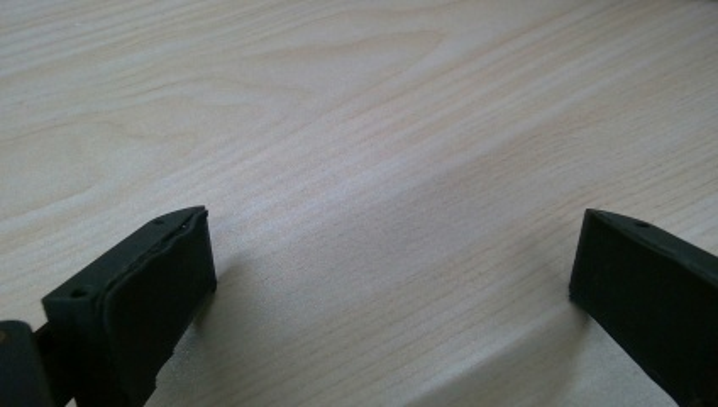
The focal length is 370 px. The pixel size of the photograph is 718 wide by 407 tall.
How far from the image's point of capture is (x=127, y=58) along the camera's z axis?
133mm

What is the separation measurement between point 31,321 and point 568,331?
13.4 centimetres

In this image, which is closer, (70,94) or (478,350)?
(478,350)

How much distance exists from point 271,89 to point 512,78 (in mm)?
83

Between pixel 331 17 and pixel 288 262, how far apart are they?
0.321 ft

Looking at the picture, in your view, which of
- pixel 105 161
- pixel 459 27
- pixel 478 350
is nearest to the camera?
pixel 478 350

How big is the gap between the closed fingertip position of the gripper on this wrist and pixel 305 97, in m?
0.05

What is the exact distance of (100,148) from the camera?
0.380 feet

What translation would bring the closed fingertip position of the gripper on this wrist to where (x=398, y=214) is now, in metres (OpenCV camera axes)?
(0.002, -0.004, -0.009)

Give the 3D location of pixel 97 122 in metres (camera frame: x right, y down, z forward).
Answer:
(-0.086, -0.027, 0.120)

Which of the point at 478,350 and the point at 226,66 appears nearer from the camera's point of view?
the point at 478,350

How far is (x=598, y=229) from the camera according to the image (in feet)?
0.25

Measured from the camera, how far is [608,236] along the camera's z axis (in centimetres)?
7.4

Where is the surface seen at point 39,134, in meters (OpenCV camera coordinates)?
(-0.104, -0.022, 0.118)

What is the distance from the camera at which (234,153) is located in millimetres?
114

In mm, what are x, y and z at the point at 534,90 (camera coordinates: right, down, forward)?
(60, -39, 125)

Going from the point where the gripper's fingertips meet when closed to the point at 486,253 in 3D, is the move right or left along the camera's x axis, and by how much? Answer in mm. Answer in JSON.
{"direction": "right", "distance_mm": 25}

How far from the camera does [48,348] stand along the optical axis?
0.177ft

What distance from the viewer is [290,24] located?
14.0 centimetres

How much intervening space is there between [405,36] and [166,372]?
130 mm

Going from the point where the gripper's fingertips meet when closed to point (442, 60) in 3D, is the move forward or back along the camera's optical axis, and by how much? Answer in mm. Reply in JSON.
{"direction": "forward", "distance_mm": 18}

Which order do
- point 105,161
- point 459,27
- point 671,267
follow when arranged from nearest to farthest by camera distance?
point 671,267 → point 105,161 → point 459,27

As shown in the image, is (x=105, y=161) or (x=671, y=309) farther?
(x=105, y=161)

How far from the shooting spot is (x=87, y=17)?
0.14 metres

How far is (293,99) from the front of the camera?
124 mm

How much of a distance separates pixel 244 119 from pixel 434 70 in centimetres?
6.7

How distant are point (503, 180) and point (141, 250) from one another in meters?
0.09
